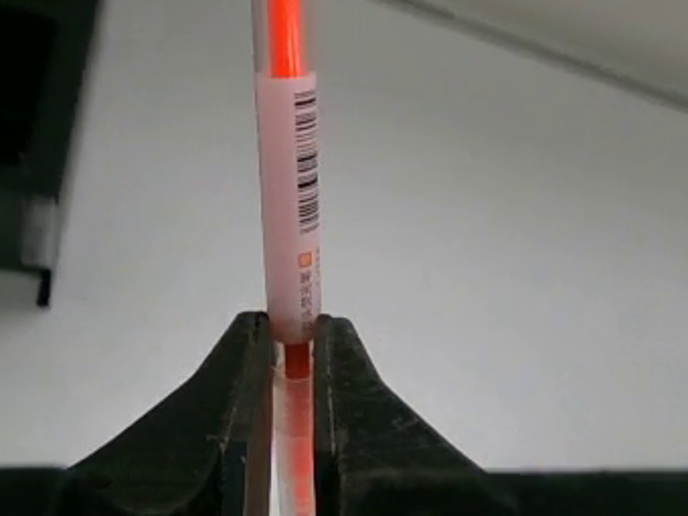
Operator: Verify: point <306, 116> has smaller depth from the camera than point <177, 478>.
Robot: no
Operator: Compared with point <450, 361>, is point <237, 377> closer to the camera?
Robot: yes
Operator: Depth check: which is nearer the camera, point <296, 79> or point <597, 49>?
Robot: Going with point <296, 79>.
